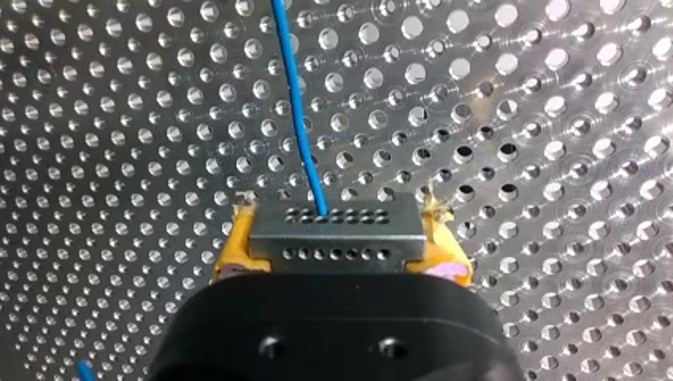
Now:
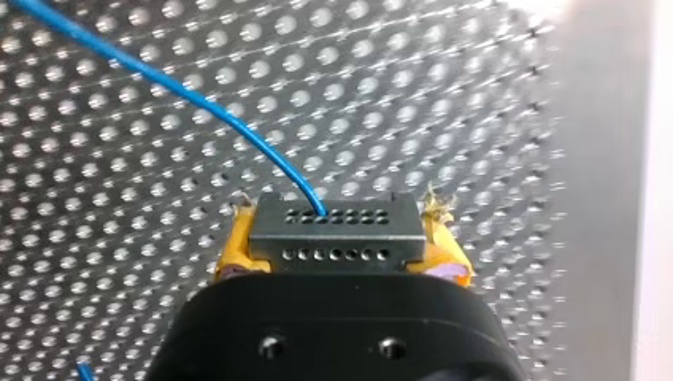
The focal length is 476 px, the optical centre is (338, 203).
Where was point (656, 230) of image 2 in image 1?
out of view
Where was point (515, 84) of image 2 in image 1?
out of view
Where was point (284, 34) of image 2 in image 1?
out of view
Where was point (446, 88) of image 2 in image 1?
out of view
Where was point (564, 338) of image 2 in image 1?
out of view
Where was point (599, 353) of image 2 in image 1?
out of view
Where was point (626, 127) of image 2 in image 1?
out of view
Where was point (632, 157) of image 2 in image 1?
out of view
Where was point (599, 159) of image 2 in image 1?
out of view
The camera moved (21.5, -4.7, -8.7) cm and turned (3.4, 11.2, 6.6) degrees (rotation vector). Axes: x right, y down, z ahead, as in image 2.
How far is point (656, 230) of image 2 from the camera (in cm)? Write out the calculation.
Same point in image 1: out of view, so can't triangulate
Depth by eye ≈ 32.8 cm
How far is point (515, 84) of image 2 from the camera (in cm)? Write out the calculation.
Same point in image 1: out of view, so can't triangulate
Depth by eye ≈ 29.5 cm
